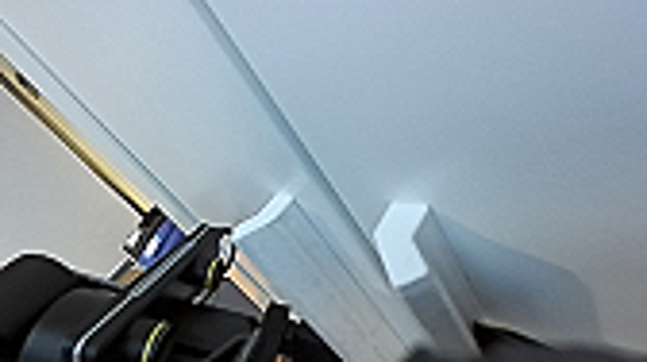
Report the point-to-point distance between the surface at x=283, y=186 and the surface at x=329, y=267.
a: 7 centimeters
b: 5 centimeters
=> b
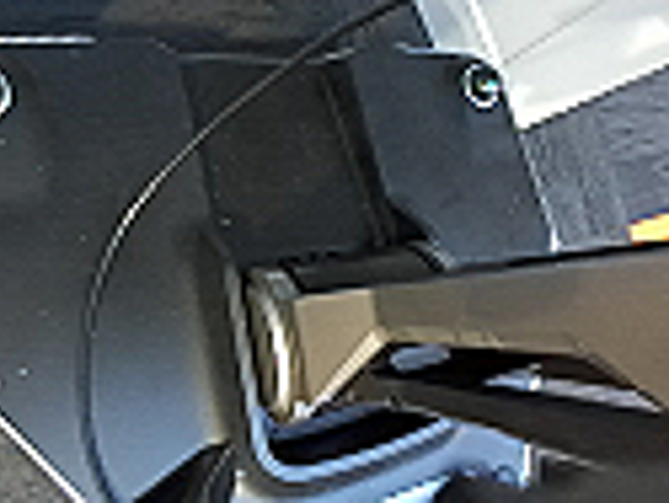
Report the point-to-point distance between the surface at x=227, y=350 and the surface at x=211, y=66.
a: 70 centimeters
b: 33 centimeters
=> b
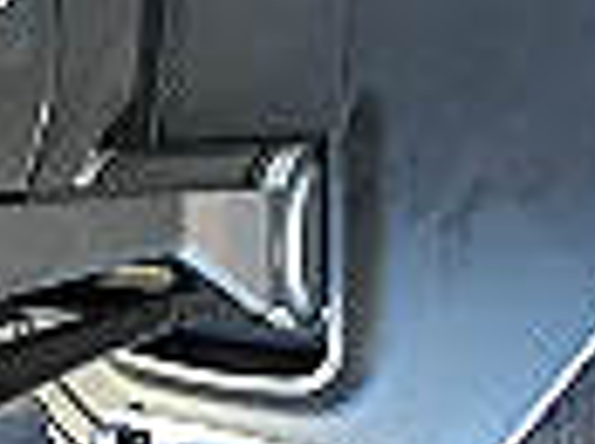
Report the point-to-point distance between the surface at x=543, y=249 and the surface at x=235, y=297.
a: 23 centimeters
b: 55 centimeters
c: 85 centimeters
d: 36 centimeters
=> a
